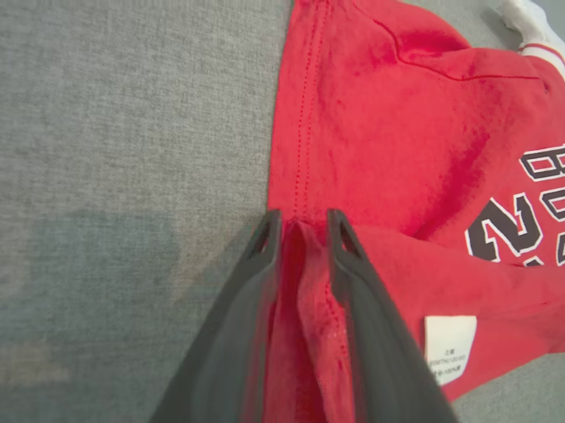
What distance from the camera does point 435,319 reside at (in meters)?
0.132

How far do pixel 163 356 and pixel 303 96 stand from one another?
11.7 cm

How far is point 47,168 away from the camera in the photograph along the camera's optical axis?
0.304ft

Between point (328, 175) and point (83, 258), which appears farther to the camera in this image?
point (328, 175)

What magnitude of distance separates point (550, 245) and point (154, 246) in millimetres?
260

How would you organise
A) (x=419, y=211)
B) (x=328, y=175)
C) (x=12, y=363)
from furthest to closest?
(x=419, y=211) > (x=328, y=175) > (x=12, y=363)

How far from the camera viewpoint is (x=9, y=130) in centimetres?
9.0

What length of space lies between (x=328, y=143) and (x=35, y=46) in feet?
0.377

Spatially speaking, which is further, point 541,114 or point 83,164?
point 541,114

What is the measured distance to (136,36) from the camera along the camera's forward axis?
0.353 feet

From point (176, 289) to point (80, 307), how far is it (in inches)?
1.13

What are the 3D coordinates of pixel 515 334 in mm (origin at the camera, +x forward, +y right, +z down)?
(161, 137, 73)

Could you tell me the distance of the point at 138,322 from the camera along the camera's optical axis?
3.85 inches

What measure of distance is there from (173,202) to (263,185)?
0.116ft

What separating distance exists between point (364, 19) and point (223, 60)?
0.080 m

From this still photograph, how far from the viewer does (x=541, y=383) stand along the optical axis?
7.29 inches

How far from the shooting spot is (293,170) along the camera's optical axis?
0.124 meters

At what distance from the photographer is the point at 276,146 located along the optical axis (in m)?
0.123

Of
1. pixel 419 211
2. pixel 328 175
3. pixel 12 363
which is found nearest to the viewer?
pixel 12 363

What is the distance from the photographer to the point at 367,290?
0.070 metres

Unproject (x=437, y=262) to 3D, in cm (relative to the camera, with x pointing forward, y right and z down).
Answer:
(13.4, 7.4, 2.4)

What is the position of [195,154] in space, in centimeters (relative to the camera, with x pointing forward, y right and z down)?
(11.1, -3.3, -2.2)

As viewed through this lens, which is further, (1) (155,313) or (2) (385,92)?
(2) (385,92)
